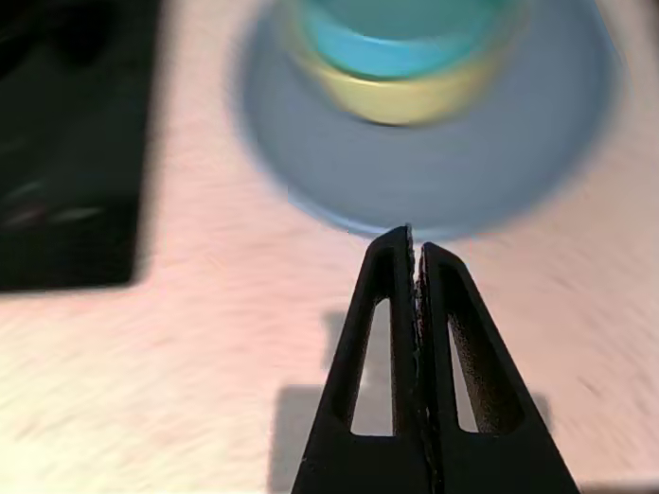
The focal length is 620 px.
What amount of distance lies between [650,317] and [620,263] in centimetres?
2.9

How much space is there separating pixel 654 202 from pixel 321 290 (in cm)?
17.1

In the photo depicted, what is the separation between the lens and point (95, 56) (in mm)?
375

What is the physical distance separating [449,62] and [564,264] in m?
0.110

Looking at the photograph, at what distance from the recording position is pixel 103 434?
0.279 m

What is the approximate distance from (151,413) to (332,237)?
120 mm

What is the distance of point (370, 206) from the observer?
1.013 feet

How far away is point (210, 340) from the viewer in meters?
0.293

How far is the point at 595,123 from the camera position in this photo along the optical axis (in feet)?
0.986

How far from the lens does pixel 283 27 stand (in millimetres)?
346

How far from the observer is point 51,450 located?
0.279 metres

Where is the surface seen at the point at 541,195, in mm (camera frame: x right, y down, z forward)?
(100, -24, 288)

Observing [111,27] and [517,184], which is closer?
[517,184]

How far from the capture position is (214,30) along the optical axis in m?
0.376

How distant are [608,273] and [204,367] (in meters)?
0.196

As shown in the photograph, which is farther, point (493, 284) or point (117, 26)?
point (117, 26)

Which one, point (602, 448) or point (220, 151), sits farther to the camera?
point (220, 151)

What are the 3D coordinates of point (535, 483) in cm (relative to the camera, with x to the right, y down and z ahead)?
(2.7, 3.0, 7.7)

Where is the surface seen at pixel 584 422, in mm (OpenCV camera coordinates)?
(112, 77, 262)

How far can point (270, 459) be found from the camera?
0.874ft

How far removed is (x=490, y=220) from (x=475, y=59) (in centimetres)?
7.6
